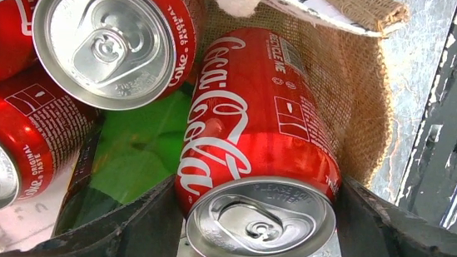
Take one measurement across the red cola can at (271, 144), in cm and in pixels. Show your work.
Physical span: about 5.7 cm
Opposite edges: (179, 166), (323, 132)
Apparent span = sqrt((323 - 179)^2 + (166 - 132)^2) = 148 px
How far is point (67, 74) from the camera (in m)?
0.13
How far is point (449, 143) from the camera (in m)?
0.30
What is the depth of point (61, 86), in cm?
13.2
